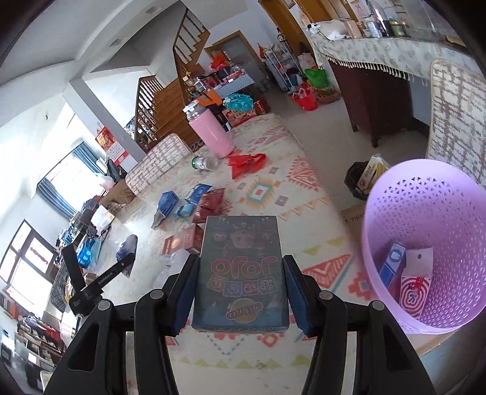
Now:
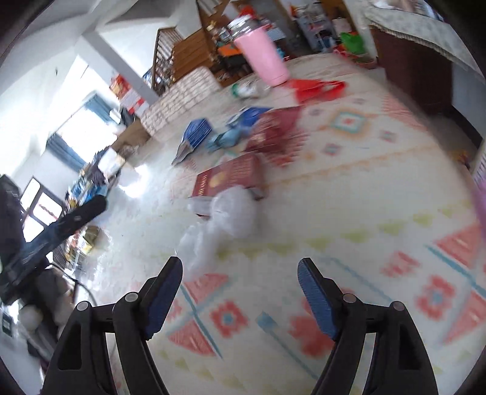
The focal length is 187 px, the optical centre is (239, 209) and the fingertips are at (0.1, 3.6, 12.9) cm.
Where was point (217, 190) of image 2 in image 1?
[174, 250]
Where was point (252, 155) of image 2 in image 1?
[194, 226]
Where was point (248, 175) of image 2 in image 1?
[189, 241]
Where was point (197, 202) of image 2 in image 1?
[164, 258]
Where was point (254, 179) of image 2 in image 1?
[192, 243]
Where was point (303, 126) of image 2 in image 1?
[230, 200]
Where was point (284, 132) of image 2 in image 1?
[214, 208]
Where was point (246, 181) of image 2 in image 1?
[188, 245]
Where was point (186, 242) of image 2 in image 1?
[159, 282]
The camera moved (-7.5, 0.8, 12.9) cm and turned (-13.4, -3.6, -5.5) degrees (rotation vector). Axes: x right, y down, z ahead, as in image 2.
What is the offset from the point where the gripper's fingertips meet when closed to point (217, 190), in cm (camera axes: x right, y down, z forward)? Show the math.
Match in image 1: (174, 250)
Lens distortion: too large to triangulate
Depth by eye ≈ 20.2 cm
Right of the camera = (x − centre x) × depth ÷ focal length = (217 − 239) × 20.2 ÷ 187 = -2.4 cm
Down from the camera = (y − centre y) × depth ÷ focal length = (190 − 209) × 20.2 ÷ 187 = -2.1 cm
Offset = (right, down, depth) − fingertips = (-2.4, -2.1, 20.2) − (0.1, 3.6, 12.9) = (-2.5, -5.7, 7.3) cm
If I closed now, would that point be between the fingertips? no
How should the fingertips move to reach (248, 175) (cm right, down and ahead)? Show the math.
Match in image 1: (189, 241)
Lens distortion: small
Corrected for the turn = (189, 241) rotated by (13.4, 3.6, 5.5) degrees = (201, 193)
Disparity in x = 201 − 248 = -47 px
Pixels from centre = 201 − 239 = -38 px
Depth = (focal length × move right − pixels from centre × move ahead) ÷ disparity = (187 × (-7.5) − (-38) × 12.9) ÷ (-47) = (-1402.5 − (-490.2)) ÷ (-47) = -912.3 ÷ (-47) = 19.4 cm
Right of the camera = (x − centre x) × depth ÷ focal length = (248 − 239) × 19.4 ÷ 187 = 0.9 cm
Down from the camera = (y − centre y) × depth ÷ focal length = (175 − 209) × 19.4 ÷ 187 = -3.5 cm
Offset = (right, down, depth) − fingertips = (0.9, -3.5, 19.4) − (0.1, 3.6, 12.9) = (0.8, -7.1, 6.5) cm
If I closed now, would that point be between the fingertips? no
